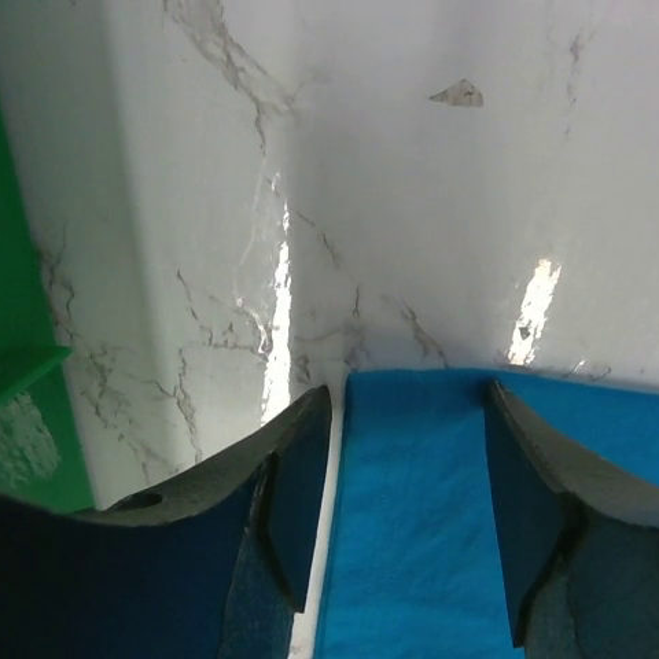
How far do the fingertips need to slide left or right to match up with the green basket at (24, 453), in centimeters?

8.9 cm to the left.

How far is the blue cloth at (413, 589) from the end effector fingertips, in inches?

3.0 in.

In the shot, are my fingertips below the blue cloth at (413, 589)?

No.

